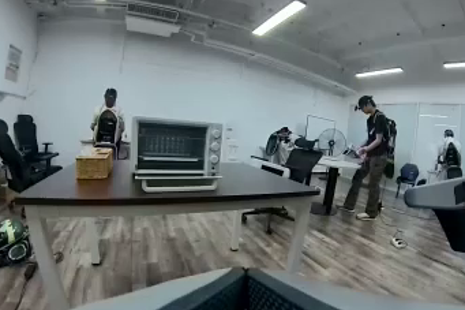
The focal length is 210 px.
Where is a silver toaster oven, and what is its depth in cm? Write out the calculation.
Location: (177, 148)
Edges: (135, 155), (220, 155)
Size in pixels = 220 - 135 = 85 px
Physical size ≈ 39.2 cm
Distance = focal length × physical size / size in pixels = 210 × 39.2 / 85 = 96.8 cm
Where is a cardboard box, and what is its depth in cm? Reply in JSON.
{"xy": [94, 163], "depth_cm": 74.2}
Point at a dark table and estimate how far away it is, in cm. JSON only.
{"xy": [220, 193], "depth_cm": 76.5}
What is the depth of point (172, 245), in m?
1.689
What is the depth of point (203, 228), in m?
2.072
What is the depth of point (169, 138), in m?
0.901
